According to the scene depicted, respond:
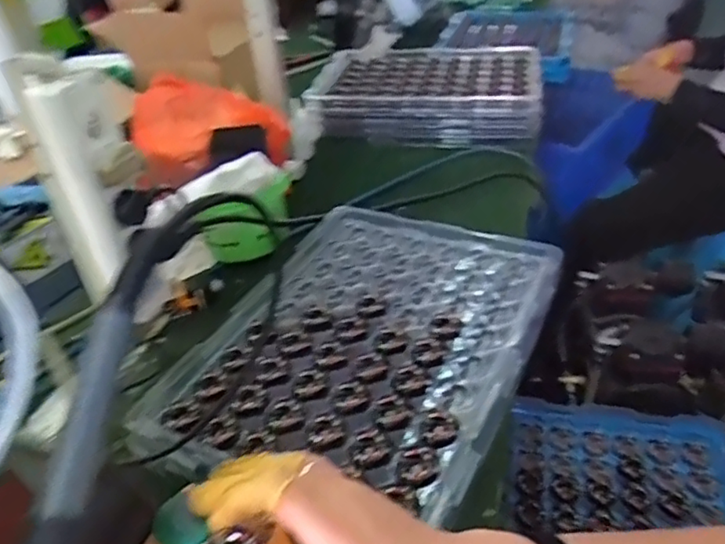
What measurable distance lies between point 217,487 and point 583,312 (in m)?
0.777

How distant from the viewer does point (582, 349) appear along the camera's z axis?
39.66 inches

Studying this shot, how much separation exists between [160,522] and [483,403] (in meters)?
0.251

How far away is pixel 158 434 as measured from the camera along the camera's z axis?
0.475 meters

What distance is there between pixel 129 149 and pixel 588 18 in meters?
1.591

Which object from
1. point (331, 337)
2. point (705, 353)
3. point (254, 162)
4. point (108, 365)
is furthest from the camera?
point (705, 353)

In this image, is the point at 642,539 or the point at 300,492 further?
the point at 642,539

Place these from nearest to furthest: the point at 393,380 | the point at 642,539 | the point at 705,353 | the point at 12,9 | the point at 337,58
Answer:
the point at 642,539 → the point at 393,380 → the point at 705,353 → the point at 337,58 → the point at 12,9

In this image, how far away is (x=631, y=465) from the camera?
70.7 cm

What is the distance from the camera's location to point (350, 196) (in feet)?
3.474

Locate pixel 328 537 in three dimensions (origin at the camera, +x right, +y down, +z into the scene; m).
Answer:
(-0.017, 0.136, 0.312)

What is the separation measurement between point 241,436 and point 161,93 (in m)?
0.456

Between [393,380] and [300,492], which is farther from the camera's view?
[393,380]

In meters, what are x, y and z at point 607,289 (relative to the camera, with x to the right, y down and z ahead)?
(0.390, 0.028, 0.970)

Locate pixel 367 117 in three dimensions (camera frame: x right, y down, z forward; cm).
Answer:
(0.9, -24.5, 96.4)

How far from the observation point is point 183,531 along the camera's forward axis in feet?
1.154

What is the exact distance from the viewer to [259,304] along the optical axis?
0.662 m

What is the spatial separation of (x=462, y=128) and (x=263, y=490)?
0.744 meters

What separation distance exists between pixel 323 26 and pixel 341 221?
3.142ft

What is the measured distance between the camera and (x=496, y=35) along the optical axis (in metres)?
1.480

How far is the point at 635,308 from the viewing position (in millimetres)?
953

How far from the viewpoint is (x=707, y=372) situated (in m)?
0.988
